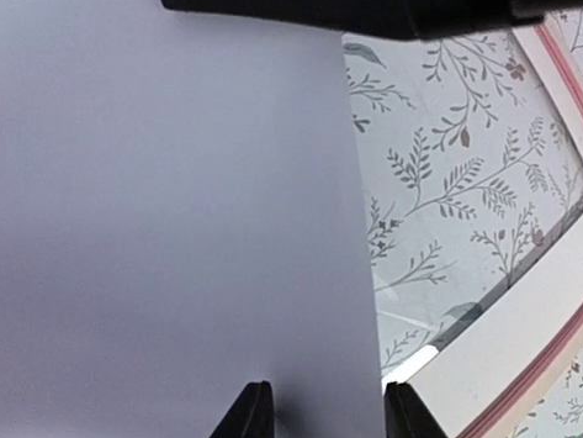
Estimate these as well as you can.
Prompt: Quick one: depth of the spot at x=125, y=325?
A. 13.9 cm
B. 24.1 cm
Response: A

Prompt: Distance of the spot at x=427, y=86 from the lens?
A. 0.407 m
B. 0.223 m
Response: B

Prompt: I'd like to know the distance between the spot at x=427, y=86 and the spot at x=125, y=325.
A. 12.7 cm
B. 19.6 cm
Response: B

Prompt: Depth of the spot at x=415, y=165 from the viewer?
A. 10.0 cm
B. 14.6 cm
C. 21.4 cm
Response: C

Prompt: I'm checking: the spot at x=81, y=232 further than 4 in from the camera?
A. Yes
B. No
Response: A

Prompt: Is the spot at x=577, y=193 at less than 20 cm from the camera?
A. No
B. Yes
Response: A

